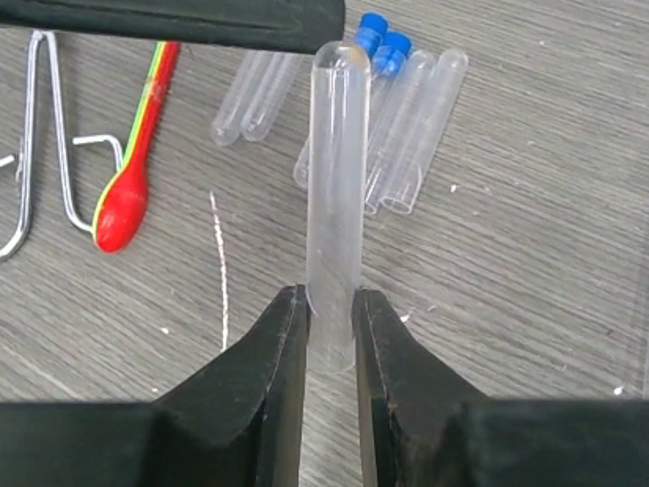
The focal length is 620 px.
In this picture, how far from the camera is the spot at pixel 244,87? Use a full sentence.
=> The spot at pixel 244,87 lies at roughly 274 mm from the camera.
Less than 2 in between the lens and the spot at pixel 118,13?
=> no
